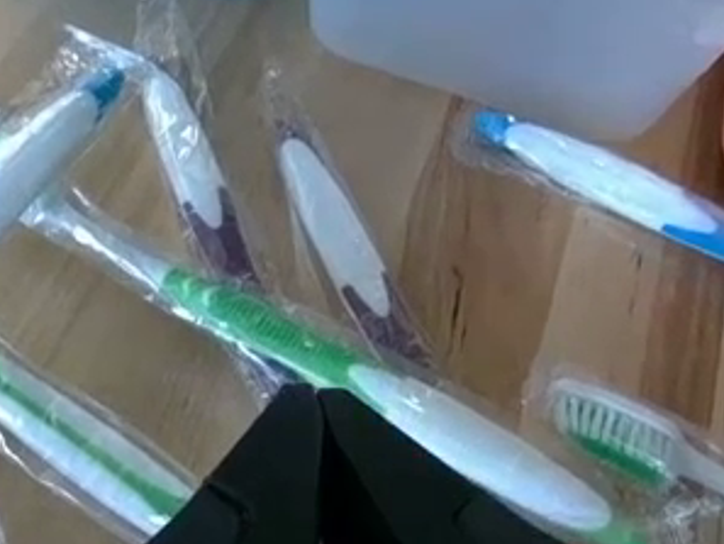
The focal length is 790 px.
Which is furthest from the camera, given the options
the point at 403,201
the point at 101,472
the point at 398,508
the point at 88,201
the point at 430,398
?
the point at 403,201

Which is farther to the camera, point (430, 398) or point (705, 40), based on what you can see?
point (705, 40)

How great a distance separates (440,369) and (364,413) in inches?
4.07

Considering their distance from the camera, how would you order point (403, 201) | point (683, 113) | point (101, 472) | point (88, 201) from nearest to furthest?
1. point (101, 472)
2. point (88, 201)
3. point (403, 201)
4. point (683, 113)

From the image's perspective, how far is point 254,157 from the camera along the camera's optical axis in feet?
0.741

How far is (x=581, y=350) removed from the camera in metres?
0.210

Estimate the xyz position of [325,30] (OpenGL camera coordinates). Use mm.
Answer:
(-12, 75, -249)

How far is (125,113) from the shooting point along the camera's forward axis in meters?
0.228

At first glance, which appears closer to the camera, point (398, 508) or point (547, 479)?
point (398, 508)

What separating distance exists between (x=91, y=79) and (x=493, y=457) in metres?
0.125

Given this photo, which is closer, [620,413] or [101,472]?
[101,472]

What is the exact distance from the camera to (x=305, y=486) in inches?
2.96

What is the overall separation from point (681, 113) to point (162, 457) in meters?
0.193

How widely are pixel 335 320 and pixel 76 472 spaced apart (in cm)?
7.2

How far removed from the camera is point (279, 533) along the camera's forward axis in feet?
0.214

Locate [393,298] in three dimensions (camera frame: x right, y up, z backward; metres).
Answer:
(0.007, -0.007, -0.202)

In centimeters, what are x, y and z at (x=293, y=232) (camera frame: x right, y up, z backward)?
(-1.9, 1.0, -21.1)

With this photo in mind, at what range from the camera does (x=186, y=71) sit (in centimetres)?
23.8

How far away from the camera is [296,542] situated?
0.064 metres

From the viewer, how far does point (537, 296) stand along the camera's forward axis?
0.217 meters

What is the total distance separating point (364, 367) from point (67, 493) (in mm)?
70

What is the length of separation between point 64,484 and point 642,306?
153 millimetres

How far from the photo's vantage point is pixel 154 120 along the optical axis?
0.729ft
